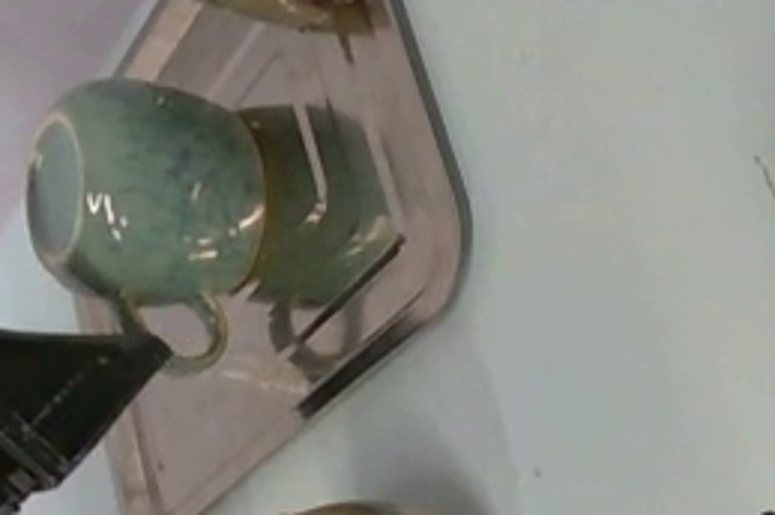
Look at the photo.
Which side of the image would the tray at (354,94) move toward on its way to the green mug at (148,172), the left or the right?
left
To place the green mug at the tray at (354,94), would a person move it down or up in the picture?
up
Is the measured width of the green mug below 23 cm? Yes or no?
yes
